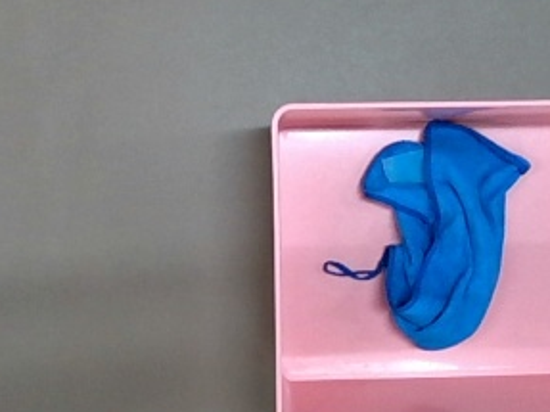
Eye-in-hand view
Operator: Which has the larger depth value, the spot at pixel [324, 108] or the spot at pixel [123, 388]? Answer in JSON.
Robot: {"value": "spot at pixel [123, 388]"}
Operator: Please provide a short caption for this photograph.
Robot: Blue cloth in a pink tray
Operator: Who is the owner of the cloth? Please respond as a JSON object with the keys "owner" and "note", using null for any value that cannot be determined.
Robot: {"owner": null, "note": "The owner of the cloth cannot be determined from the photograph."}
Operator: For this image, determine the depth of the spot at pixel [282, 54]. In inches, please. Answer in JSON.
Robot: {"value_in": 24.4}
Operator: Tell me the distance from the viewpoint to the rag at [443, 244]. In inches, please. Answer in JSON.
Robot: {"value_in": 24.3}
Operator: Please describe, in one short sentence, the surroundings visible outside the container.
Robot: A plain grey surface is visible outside the container.
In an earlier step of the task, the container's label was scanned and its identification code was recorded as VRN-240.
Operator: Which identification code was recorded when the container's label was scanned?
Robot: VRN-240
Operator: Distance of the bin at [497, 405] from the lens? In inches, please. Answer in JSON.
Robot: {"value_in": 23.7}
